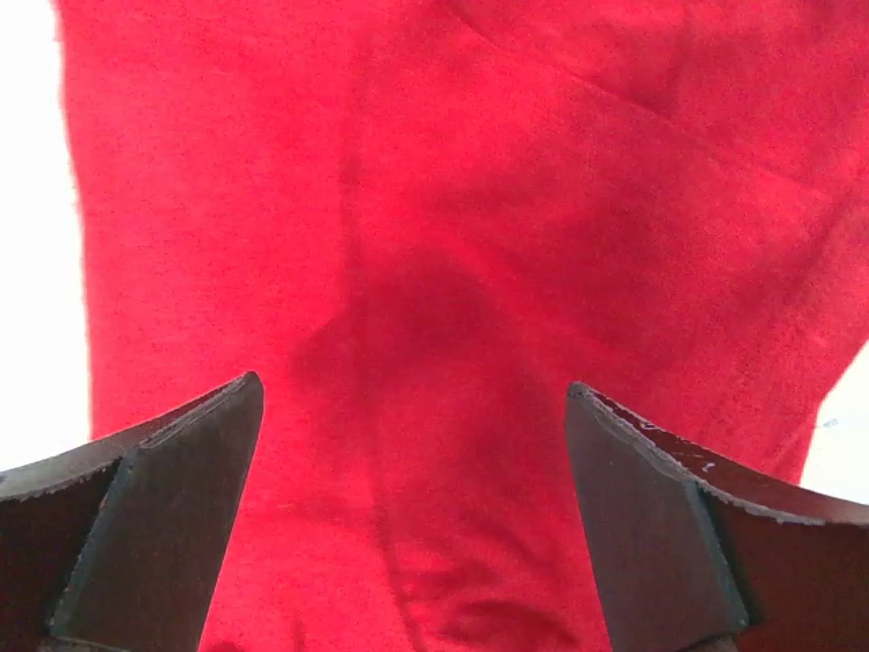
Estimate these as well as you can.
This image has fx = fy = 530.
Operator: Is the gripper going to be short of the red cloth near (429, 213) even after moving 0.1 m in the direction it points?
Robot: No.
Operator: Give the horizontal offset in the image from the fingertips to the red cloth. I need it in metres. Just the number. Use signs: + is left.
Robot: -0.004
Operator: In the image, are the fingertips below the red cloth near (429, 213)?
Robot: Yes.
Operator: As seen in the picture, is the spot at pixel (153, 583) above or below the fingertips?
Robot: Below.
